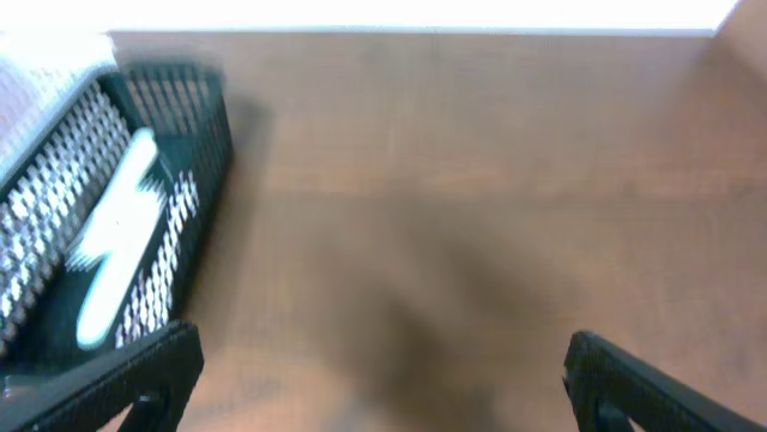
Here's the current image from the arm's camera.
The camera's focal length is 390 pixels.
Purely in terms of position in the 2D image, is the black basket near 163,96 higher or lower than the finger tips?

In the 2D image, the black basket near 163,96 appears higher than the finger tips.

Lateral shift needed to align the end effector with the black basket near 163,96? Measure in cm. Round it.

22 cm to the left to line up with the black basket near 163,96.

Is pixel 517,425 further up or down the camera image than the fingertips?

Pixel 517,425 is further down in the camera image.

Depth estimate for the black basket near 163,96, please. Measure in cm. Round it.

Maybe 39 cm.

